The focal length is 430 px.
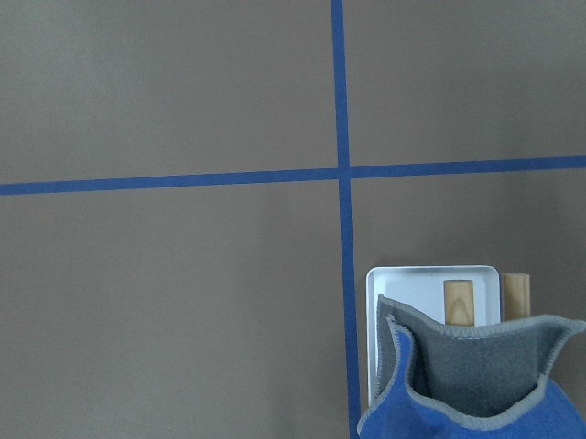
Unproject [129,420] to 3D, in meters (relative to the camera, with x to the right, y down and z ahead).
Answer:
(-0.141, 0.170, 0.365)

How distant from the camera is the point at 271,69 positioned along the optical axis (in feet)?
1.21

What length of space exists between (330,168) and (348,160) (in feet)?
0.05

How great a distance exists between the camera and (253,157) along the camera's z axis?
1.207 feet

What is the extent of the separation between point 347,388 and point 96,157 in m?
0.29

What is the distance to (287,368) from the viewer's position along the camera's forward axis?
1.177 feet

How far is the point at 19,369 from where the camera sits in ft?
1.22

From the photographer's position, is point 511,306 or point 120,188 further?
point 120,188

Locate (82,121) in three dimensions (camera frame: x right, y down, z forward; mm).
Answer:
(-187, -90, 378)

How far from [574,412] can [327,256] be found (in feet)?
0.66

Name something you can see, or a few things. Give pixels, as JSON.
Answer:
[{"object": "towel", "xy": [477, 393]}]

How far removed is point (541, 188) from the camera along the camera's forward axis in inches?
13.87

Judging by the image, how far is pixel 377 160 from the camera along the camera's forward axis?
361mm

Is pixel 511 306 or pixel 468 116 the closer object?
pixel 511 306

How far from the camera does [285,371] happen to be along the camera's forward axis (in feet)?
1.18

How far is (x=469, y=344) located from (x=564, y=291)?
0.669ft

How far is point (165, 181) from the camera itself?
1.219ft

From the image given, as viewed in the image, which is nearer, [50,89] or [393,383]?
[393,383]
